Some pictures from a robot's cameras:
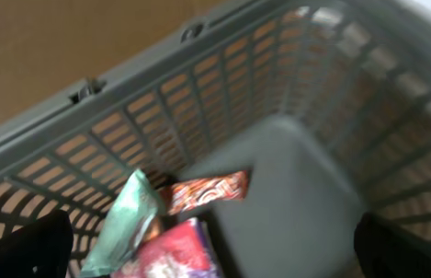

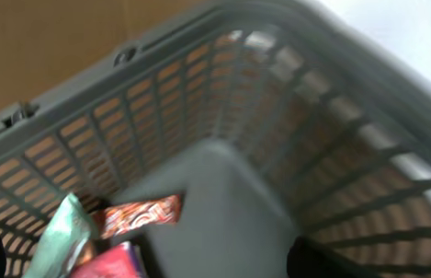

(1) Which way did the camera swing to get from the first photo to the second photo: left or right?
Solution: right
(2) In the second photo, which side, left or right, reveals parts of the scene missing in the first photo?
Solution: right
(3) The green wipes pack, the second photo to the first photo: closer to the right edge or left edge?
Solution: right edge
